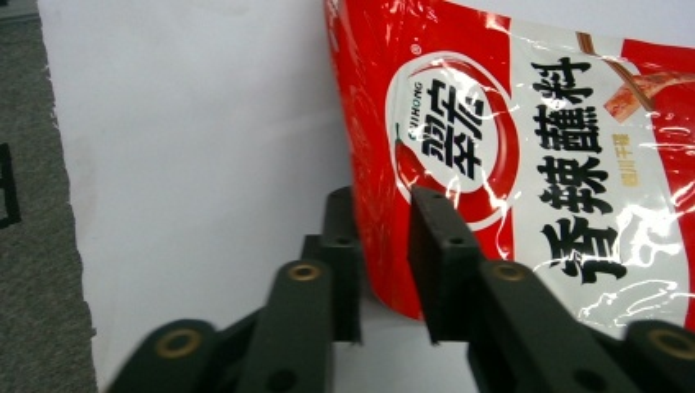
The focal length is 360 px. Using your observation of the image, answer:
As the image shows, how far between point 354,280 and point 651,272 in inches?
4.72

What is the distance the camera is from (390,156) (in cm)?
12.6

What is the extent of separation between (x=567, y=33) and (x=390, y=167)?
0.140m

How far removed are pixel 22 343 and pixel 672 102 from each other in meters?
0.982

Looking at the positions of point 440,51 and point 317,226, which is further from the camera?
point 440,51

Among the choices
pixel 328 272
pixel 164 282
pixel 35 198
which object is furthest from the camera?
pixel 35 198

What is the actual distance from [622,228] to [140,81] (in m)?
0.201

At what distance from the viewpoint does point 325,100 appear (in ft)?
0.513

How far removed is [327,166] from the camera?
0.142m

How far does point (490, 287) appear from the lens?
0.215 ft

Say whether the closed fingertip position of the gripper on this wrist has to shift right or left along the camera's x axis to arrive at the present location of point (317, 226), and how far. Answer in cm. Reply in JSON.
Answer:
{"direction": "left", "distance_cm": 2.1}

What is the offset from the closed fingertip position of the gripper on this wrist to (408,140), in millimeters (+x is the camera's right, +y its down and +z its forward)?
(15, -30, 30)

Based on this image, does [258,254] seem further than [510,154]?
No

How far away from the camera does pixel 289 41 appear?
0.552 ft

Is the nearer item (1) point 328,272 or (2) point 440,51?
(1) point 328,272

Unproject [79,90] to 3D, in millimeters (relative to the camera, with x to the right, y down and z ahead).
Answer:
(-107, -42, 141)

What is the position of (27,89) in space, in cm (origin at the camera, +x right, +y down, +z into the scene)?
(-80.1, -26.9, 88.2)

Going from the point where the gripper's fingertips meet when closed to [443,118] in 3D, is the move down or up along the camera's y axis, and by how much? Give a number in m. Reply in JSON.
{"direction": "up", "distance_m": 0.041}

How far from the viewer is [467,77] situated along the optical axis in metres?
0.163

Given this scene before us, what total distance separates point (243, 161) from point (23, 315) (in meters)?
0.854

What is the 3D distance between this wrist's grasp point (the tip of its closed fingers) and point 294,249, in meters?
0.033

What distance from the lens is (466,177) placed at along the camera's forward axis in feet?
0.465

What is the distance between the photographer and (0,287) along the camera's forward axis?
2.320ft

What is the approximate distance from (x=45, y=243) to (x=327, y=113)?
0.879 m

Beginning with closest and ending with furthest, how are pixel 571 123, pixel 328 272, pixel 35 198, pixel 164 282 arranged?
pixel 328 272, pixel 164 282, pixel 571 123, pixel 35 198

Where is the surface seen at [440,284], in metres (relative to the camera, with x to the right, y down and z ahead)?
(0.020, 0.019, 0.076)

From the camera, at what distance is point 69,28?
154 millimetres
